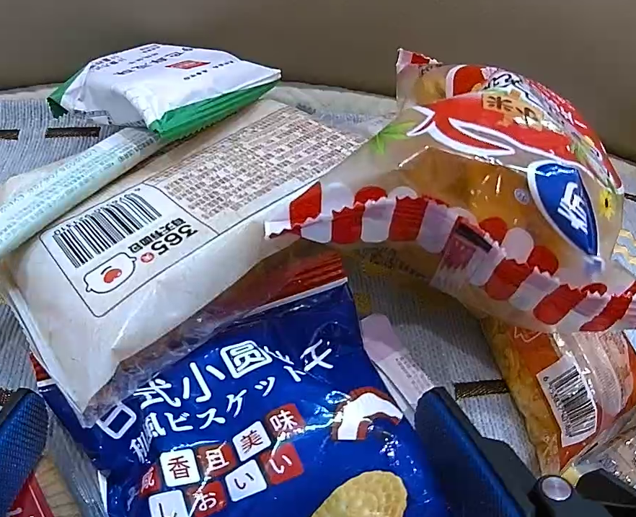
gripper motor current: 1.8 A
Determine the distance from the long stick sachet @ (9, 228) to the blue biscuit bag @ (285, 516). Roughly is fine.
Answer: 11 cm.
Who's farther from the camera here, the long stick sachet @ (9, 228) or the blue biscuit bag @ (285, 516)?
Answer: The long stick sachet.
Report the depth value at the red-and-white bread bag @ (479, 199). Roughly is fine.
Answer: 11 cm.
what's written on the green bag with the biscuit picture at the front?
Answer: That bag is blue, not green; it has Chinese and Japanese text.
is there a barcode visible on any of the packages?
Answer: Yes, there is.
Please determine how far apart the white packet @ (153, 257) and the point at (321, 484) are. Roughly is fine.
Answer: 7 cm.
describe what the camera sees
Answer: A pile of packaged snacks on a patterned cloth, with parts of a gripper showing at the lower edges.
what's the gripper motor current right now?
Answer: 1.8 A
